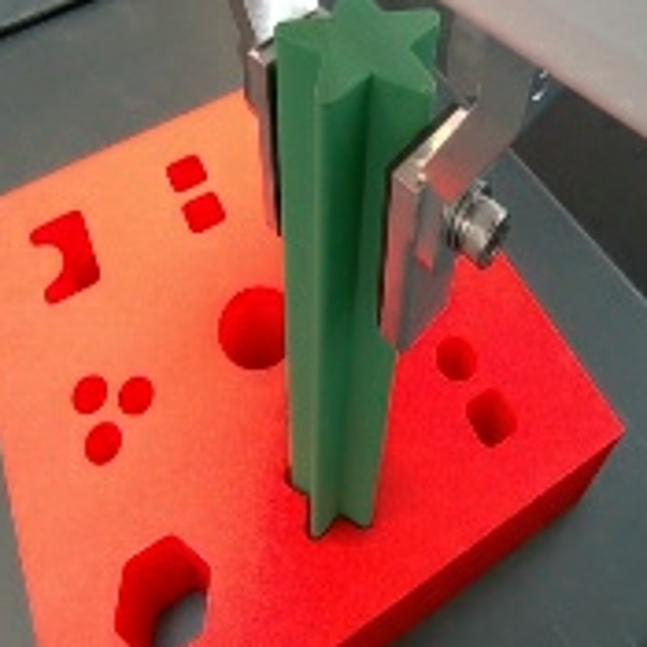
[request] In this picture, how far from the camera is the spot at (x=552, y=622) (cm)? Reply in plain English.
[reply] The camera is separated from the spot at (x=552, y=622) by 24.8 cm.
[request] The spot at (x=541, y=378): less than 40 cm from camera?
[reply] yep
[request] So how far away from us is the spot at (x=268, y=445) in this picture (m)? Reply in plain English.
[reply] Looking through the camera, the spot at (x=268, y=445) is about 0.233 m away.
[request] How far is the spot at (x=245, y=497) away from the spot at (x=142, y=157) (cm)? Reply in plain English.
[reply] The actual distance between the spot at (x=245, y=497) and the spot at (x=142, y=157) is close to 16.1 cm.
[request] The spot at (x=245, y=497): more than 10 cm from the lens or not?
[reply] yep
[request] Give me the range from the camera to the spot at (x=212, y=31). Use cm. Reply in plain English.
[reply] The spot at (x=212, y=31) is at a depth of 44.7 cm.
